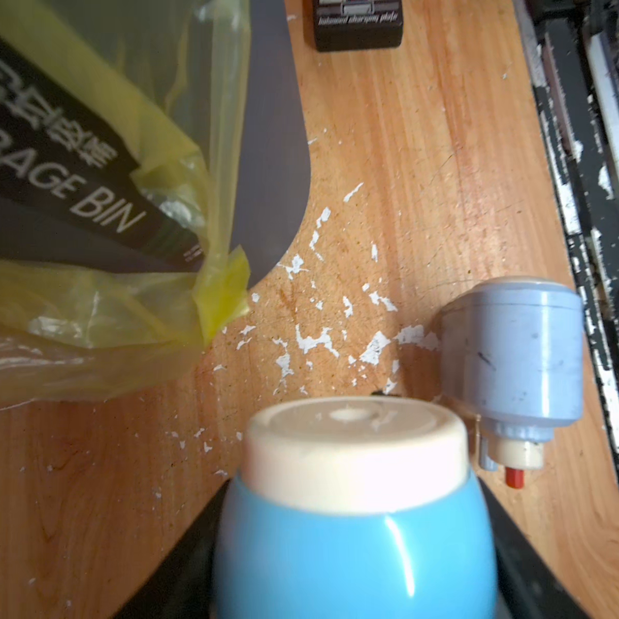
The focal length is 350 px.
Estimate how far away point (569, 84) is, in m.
0.270
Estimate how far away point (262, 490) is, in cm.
6.2
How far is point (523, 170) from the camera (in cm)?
25.7
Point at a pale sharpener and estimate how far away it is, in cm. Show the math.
Position in the image: (515, 358)
Endpoints: (509, 276), (515, 488)
Apparent size = sqrt((515 - 509)^2 + (488 - 276)^2) = 212 px
Real size ≈ 9.6 cm
Distance = focal length * real size / apparent size = 350 * 9.6 / 212 = 15.8 cm
